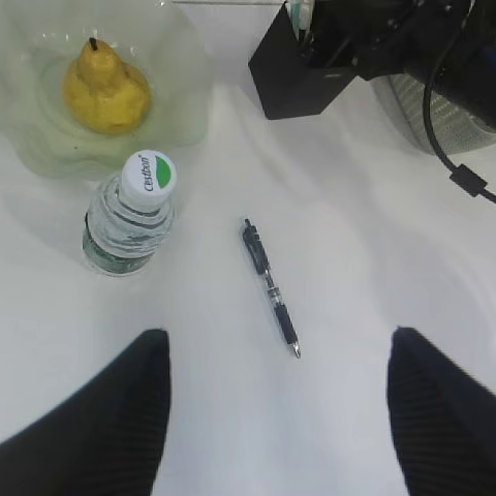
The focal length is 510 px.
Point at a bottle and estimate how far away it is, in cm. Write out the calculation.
Pixel: (129, 217)
Edge pixels: (94, 197), (171, 227)
Span in pixels = sqrt((171 - 94)^2 + (227 - 197)^2) = 83 px
Actual span ≈ 5.6 cm
Distance from the camera = focal length * actual span / span in pixels = 510 * 5.6 / 83 = 34.4 cm
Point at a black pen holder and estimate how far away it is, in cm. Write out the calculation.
Pixel: (292, 88)
Edge pixels: (258, 46), (326, 107)
Span in pixels = sqrt((326 - 258)^2 + (107 - 46)^2) = 91 px
Actual span ≈ 10.0 cm
Distance from the camera = focal length * actual span / span in pixels = 510 * 10.0 / 91 = 56.0 cm
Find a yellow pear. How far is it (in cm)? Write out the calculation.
Pixel: (106, 92)
Edge pixels: (83, 123), (127, 64)
Span in pixels = sqrt((127 - 83)^2 + (123 - 64)^2) = 74 px
Actual span ≈ 6.7 cm
Distance from the camera = focal length * actual span / span in pixels = 510 * 6.7 / 74 = 46.2 cm
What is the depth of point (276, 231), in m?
0.534
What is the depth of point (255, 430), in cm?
46.6
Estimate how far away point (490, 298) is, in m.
0.622
